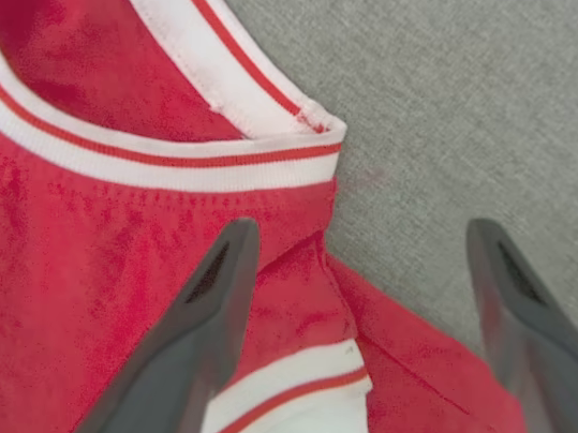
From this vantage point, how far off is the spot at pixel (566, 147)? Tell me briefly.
The depth is 6.5 in.
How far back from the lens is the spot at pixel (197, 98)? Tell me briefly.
Approximately 6.4 in.
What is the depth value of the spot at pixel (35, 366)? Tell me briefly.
Depth: 6.4 in.
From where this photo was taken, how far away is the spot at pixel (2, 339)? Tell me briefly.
Estimated at 6.3 in.
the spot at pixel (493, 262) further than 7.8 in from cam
No
